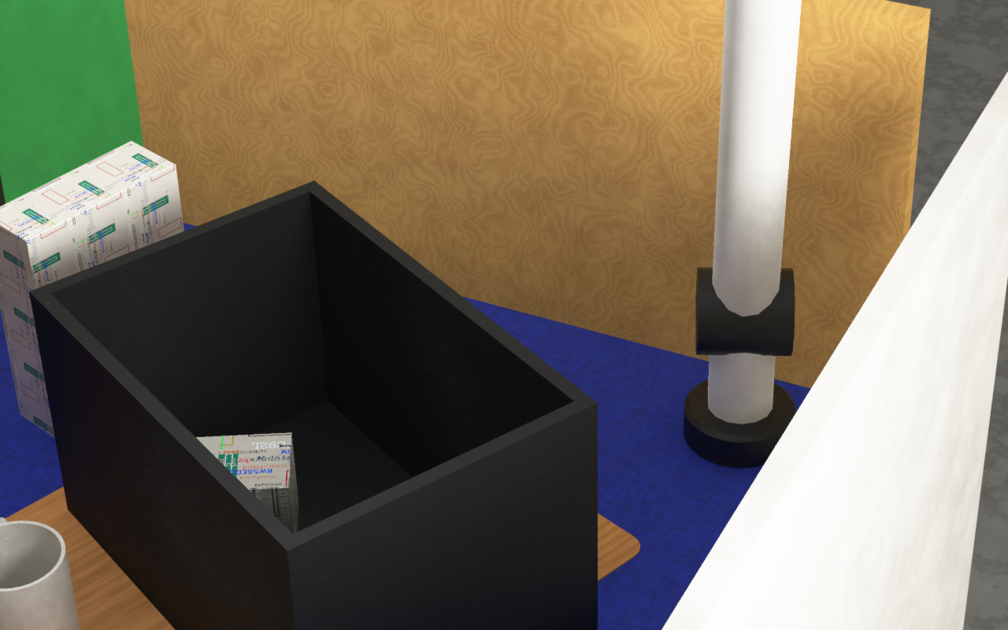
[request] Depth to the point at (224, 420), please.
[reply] 1.93 meters
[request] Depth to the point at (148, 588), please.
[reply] 1.78 meters
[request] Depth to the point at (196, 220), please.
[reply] 2.38 meters
